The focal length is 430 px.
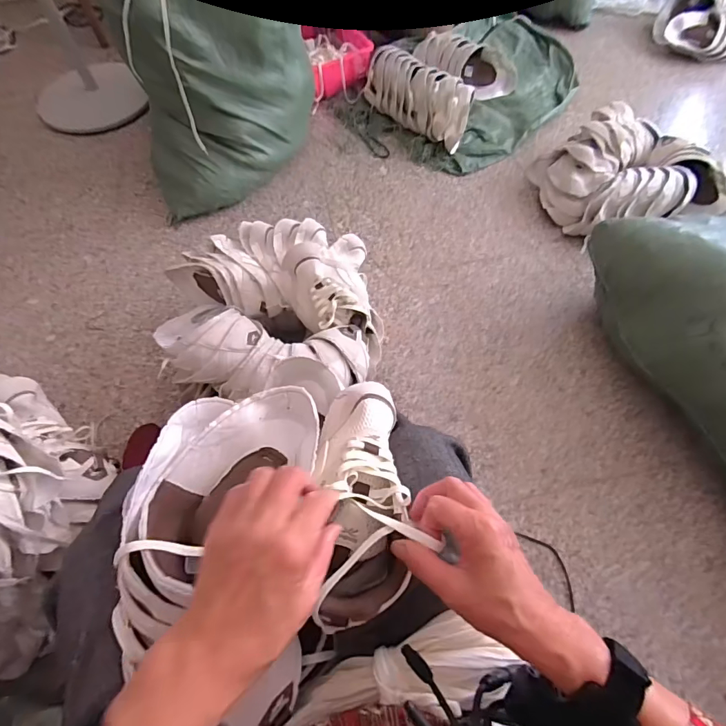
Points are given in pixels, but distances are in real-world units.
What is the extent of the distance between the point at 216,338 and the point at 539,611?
63.0 cm

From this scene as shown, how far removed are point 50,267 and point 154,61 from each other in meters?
0.58

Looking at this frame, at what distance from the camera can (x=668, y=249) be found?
33.29 inches

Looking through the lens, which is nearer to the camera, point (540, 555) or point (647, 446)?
point (540, 555)

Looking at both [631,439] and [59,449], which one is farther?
[631,439]

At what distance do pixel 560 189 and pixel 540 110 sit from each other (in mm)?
436

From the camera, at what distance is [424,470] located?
0.44m

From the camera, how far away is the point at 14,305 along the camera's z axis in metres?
1.08

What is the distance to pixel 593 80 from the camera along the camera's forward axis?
159.6cm

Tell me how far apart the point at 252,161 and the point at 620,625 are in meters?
1.35

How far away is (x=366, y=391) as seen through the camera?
1.457 ft

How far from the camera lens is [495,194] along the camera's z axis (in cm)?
129.7

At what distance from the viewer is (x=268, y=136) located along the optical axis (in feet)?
3.88

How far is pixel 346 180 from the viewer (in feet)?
4.34

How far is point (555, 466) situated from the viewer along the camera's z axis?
2.982 feet

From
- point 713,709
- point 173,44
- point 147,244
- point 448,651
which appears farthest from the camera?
point 147,244

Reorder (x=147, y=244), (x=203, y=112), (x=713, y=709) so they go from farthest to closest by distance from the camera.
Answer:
(x=147, y=244) → (x=203, y=112) → (x=713, y=709)

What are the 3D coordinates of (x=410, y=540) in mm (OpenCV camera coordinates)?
(38, 141, 347)

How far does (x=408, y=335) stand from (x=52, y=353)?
0.84 meters

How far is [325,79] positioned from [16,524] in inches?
59.00

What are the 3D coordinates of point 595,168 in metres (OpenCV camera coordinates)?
(0.658, -0.552, 1.229)

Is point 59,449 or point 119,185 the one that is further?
point 119,185

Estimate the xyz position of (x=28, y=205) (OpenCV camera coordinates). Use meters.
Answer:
(-0.946, -0.444, 1.228)
